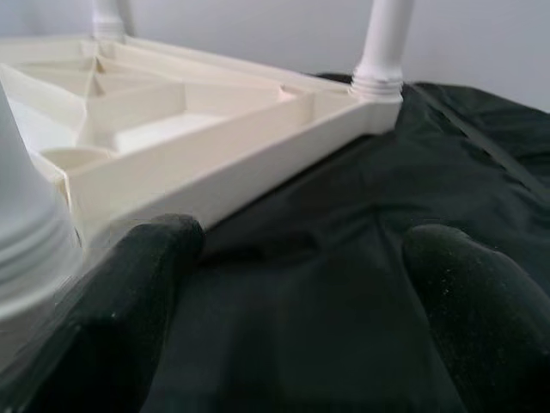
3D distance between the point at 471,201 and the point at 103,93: 13.6in.
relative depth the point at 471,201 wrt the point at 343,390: 4.5in.
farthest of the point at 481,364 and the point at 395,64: The point at 395,64.
